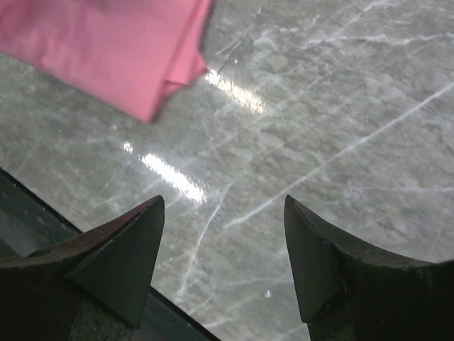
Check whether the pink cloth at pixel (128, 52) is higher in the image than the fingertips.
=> Yes.
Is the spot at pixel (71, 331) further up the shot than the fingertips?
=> No.
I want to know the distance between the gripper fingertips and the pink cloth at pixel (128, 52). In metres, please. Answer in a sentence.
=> The gap between the jaw tips and the pink cloth at pixel (128, 52) is about 0.224 m.
